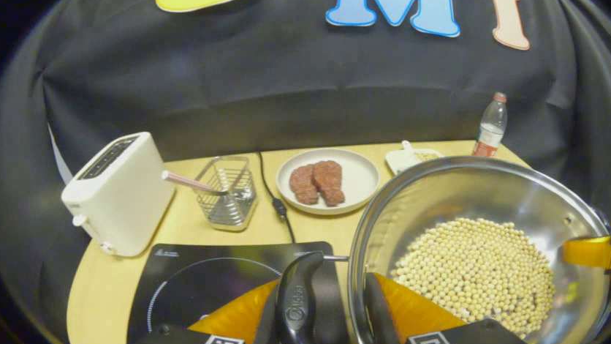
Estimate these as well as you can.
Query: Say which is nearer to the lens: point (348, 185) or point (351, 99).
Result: point (348, 185)
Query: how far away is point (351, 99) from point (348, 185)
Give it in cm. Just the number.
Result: 25.2
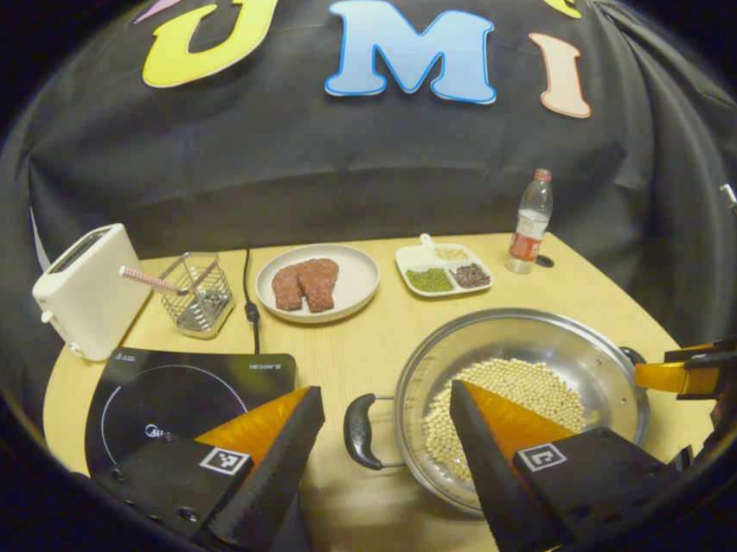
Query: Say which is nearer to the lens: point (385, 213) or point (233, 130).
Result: point (233, 130)
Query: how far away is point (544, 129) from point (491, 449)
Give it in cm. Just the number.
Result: 74.1
